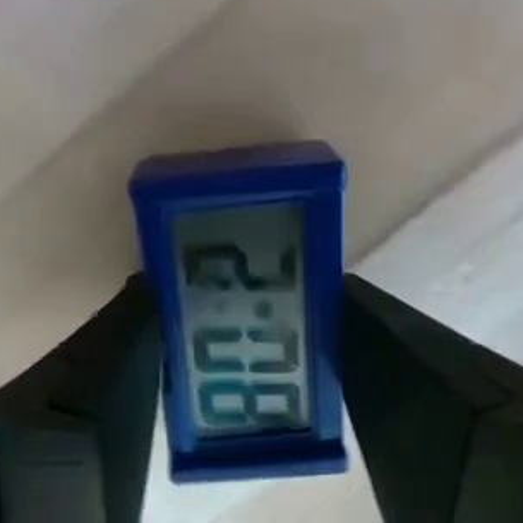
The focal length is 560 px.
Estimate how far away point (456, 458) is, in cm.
6.5
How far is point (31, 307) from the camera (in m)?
0.115
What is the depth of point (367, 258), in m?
0.116
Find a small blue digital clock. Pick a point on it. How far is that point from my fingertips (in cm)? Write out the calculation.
Where the fingertips would meet: at (258, 305), depth ≈ 10.9 cm
Small blue digital clock: at (242, 309), depth ≈ 10.1 cm
Ahead = object depth - fingertip depth = 10.1 - 10.9 = -0.8 cm
Right of the fingertips ≈ -0.4 cm
Down from the fingertips ≈ -0.1 cm
Total distance = √(ahead² + right² + down²) = √((-0.8)² + (-0.4)² + (-0.1)²) = 0.9 cm
